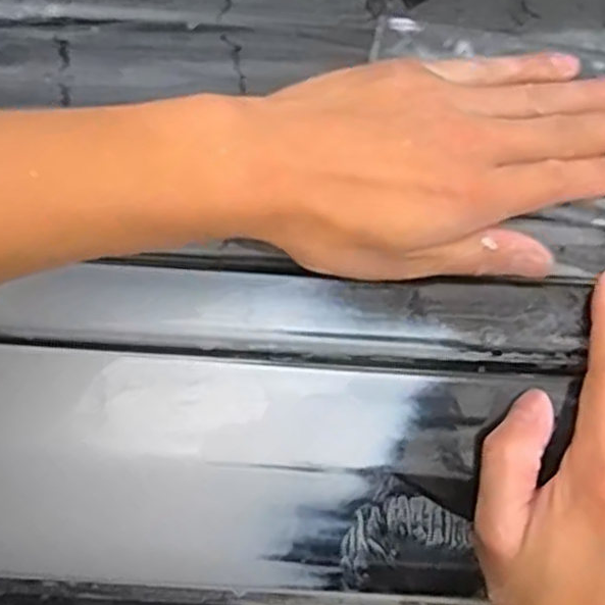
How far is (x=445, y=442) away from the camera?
1.059ft

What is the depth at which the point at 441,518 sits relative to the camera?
332 millimetres

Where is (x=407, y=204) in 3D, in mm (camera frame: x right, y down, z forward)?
(40, -37, 302)

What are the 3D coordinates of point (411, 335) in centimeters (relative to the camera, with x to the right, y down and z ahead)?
(4.5, 1.3, 33.0)

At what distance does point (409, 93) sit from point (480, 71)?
0.130ft

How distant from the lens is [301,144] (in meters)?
0.296

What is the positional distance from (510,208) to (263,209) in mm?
101

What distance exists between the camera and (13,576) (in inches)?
15.11

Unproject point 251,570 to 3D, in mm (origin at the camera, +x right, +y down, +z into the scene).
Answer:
(-22, 118, 358)

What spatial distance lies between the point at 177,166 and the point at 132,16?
127mm

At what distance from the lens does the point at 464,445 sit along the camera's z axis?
0.321 m

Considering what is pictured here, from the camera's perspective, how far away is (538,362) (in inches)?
12.95

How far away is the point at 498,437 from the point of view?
0.305 metres

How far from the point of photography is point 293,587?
36.5 centimetres

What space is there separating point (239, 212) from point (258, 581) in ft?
0.568

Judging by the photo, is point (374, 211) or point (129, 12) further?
point (129, 12)

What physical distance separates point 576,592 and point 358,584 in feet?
0.326

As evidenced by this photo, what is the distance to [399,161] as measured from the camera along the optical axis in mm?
300

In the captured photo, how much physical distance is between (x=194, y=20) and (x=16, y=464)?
210mm
